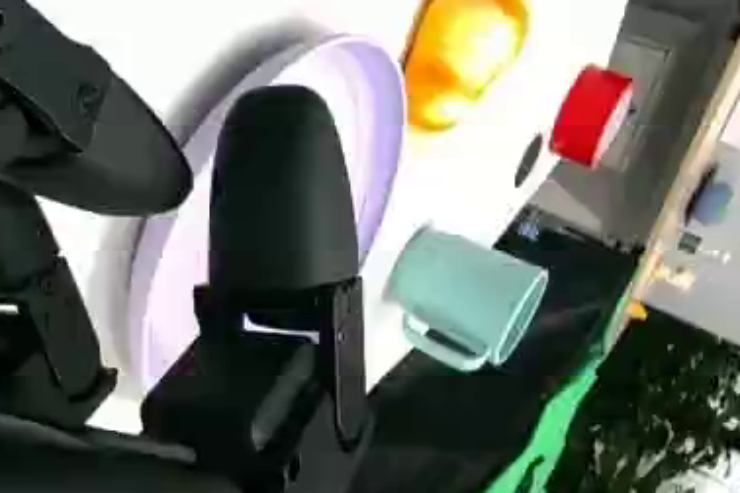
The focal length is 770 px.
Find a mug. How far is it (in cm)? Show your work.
Location: (470, 300)
Endpoints: (437, 361), (482, 246)
Apparent size = sqrt((482 - 437)^2 + (361 - 246)^2) = 123 px
Physical size: about 9.1 cm
Depth = focal length * physical size / apparent size = 770 * 9.1 / 123 = 57.0 cm
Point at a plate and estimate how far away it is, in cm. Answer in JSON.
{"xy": [365, 118], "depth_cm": 39.3}
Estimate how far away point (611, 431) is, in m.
3.900
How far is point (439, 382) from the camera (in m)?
1.064
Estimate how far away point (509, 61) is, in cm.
42.8
